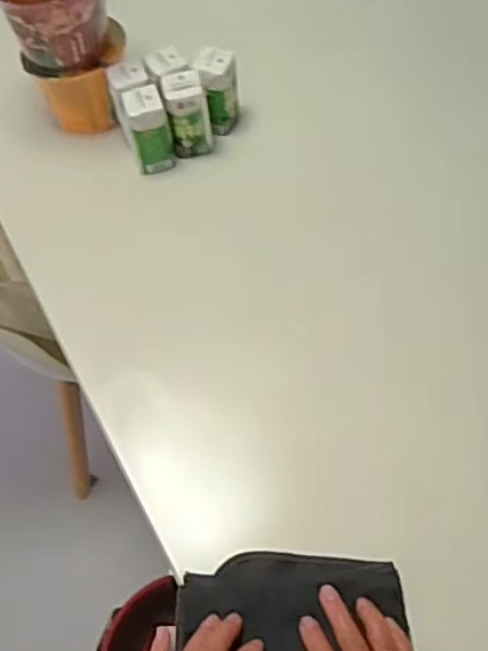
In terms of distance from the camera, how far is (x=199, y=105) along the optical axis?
31.15 inches

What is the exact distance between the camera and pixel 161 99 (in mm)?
783

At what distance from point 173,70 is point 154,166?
11.8cm

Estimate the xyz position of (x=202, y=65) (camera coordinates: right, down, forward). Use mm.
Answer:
(-50, -315, 802)

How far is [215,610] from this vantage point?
58.5cm

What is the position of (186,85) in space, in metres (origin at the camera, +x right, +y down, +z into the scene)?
(-0.068, -0.286, 0.785)

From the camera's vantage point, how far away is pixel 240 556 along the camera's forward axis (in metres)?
0.61

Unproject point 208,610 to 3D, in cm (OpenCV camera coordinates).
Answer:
(-3.1, 24.0, 58.5)

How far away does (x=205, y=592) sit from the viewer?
59.2 centimetres

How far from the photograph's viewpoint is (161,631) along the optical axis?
1.872ft

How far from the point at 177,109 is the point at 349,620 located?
0.57m

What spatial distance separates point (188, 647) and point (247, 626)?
5.7 centimetres

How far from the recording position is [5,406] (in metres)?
2.37

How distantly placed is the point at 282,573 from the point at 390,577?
91 mm

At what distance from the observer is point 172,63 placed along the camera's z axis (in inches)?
31.67

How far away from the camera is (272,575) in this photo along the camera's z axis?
608 mm

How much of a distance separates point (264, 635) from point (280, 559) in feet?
0.21
